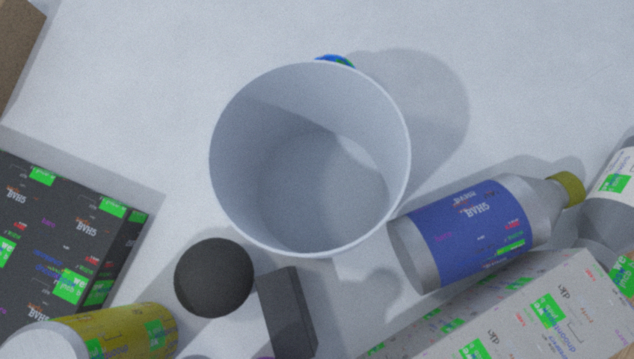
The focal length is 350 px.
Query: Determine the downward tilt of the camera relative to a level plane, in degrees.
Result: 76
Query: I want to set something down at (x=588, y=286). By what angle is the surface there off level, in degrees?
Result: 0
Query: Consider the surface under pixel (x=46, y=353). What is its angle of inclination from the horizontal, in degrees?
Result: 0
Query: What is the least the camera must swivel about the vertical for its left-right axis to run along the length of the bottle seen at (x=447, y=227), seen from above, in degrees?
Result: 22
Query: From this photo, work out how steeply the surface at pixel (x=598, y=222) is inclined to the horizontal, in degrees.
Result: 55
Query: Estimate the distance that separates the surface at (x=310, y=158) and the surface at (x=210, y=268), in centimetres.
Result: 14.1
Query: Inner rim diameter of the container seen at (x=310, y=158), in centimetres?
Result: 12.5
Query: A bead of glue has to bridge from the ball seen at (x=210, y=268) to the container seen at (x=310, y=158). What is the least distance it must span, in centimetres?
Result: 2.1
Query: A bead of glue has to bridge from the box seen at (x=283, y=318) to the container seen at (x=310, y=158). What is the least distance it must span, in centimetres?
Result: 1.0
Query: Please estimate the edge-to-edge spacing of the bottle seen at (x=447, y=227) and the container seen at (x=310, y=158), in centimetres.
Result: 0.5
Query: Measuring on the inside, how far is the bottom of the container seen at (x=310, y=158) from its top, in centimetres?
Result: 12.5
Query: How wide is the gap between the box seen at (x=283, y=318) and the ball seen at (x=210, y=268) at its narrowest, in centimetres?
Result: 0.4
